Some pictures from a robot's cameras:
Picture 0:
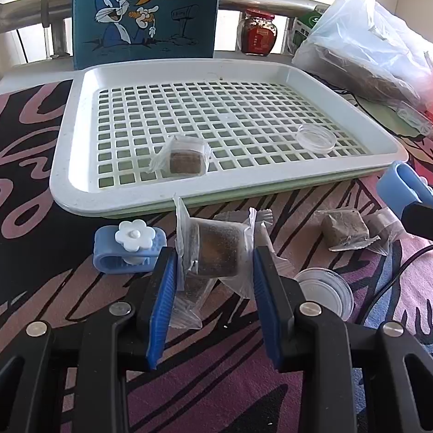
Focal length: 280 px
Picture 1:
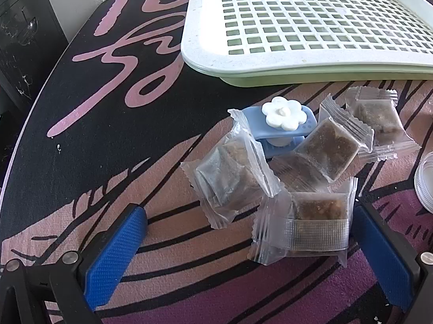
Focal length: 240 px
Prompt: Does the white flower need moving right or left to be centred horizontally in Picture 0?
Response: right

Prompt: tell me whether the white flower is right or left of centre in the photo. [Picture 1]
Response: right

